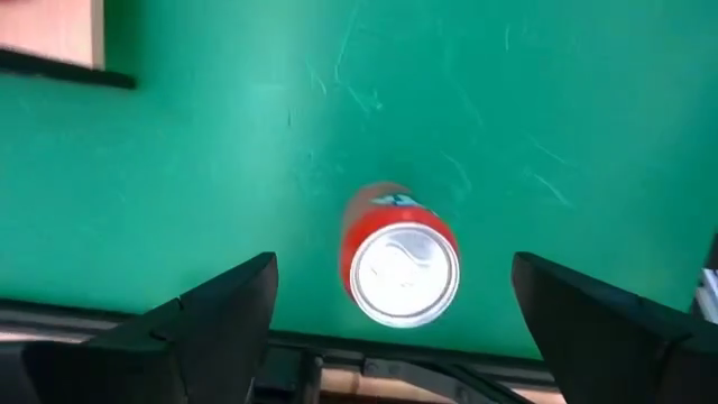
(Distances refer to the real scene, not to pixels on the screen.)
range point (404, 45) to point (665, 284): 329 mm.
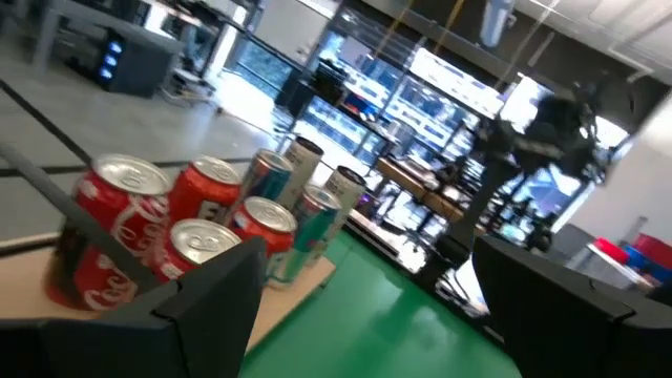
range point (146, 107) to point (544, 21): 4683 mm.
